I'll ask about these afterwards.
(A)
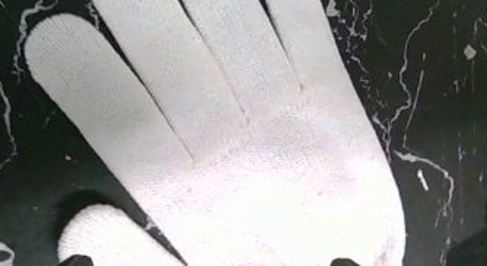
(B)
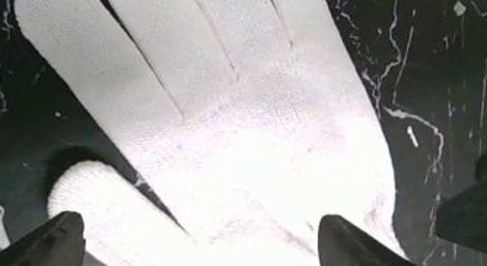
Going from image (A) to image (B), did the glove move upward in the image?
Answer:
yes
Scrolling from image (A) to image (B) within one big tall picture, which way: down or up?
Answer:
down
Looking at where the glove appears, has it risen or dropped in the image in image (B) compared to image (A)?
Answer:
risen
